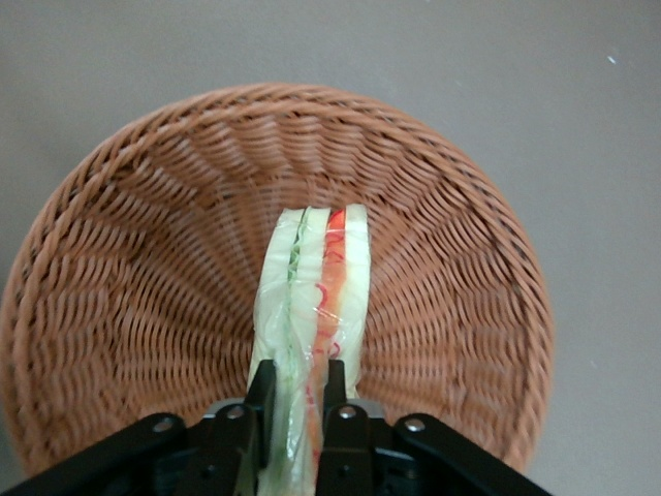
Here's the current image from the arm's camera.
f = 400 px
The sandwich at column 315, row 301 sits 0.165 meters from the camera.
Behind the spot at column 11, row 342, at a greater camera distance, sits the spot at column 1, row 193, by 0.043 meters.
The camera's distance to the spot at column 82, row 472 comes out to 0.092 meters.
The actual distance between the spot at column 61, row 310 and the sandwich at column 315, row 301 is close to 0.152 meters.
